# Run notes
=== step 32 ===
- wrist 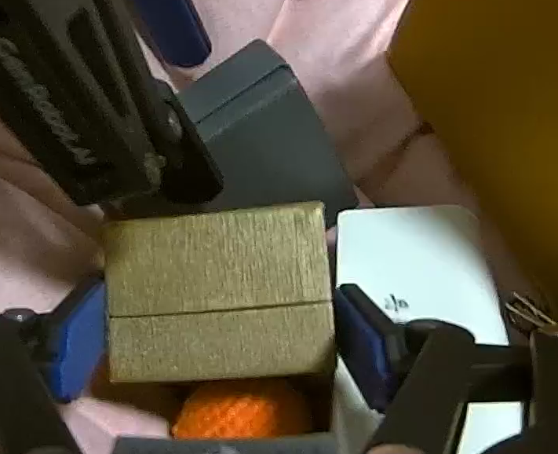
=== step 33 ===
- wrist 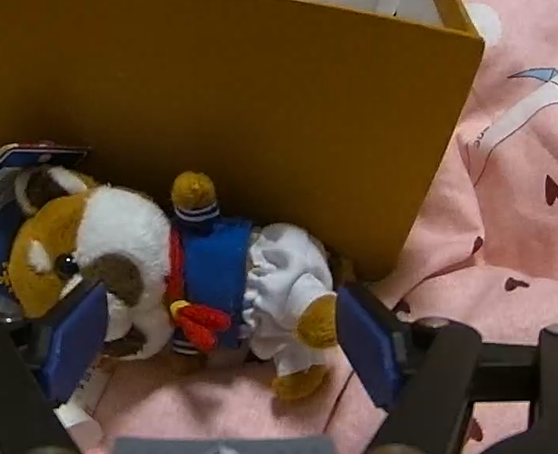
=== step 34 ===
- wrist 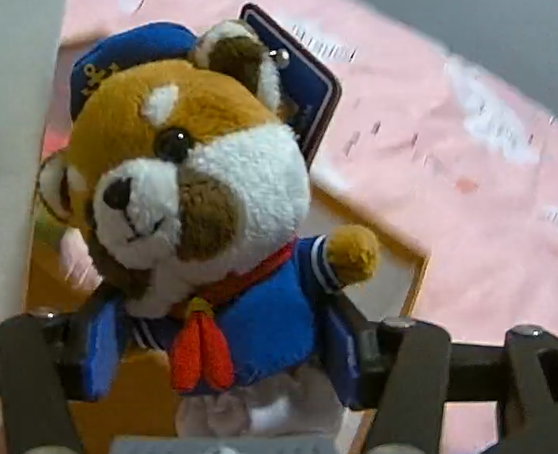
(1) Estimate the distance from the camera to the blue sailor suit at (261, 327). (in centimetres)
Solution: 11.8 cm
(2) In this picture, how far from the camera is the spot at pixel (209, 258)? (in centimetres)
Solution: 11.1 cm
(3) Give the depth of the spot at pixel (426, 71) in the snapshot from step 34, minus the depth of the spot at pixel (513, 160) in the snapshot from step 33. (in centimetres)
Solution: 68.1 cm
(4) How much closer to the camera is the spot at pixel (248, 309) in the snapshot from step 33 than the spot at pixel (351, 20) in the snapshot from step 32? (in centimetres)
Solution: 4.5 cm
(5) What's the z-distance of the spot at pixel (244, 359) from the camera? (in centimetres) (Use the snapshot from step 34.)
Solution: 11.6 cm
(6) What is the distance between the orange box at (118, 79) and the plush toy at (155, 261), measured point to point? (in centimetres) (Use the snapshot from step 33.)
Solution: 6.5 cm
